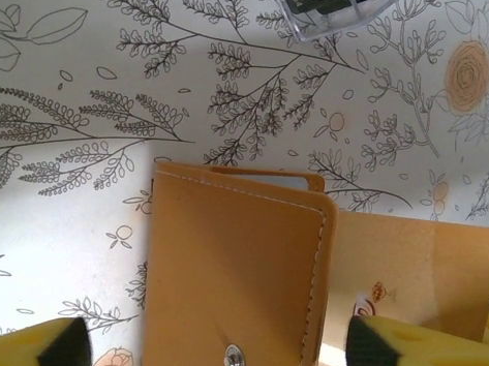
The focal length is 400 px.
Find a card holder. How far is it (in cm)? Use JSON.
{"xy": [251, 246], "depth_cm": 11.1}
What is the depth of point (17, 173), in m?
0.131
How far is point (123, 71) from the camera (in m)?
0.140
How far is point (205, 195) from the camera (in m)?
0.125
